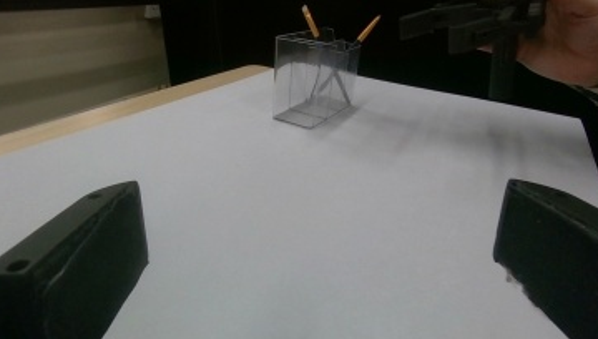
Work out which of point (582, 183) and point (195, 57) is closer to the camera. point (582, 183)
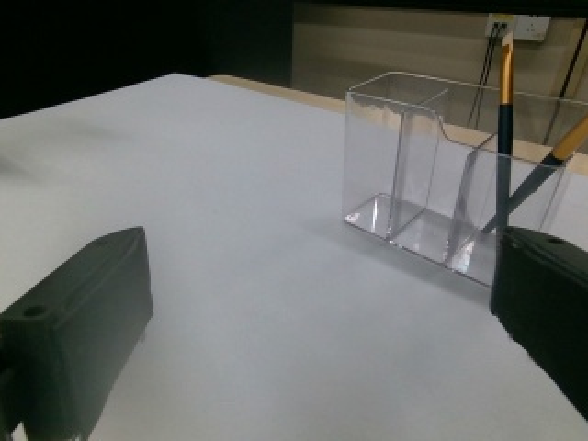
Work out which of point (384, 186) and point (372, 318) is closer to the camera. point (372, 318)
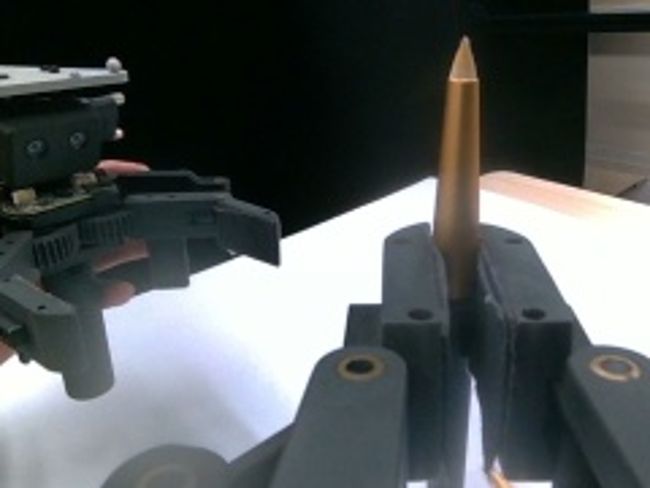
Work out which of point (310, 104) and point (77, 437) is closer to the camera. point (77, 437)
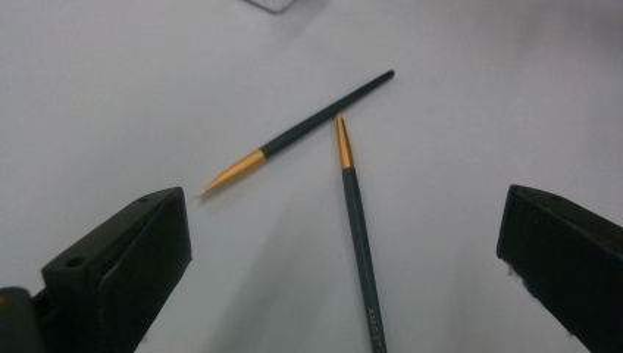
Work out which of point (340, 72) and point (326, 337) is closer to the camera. point (326, 337)
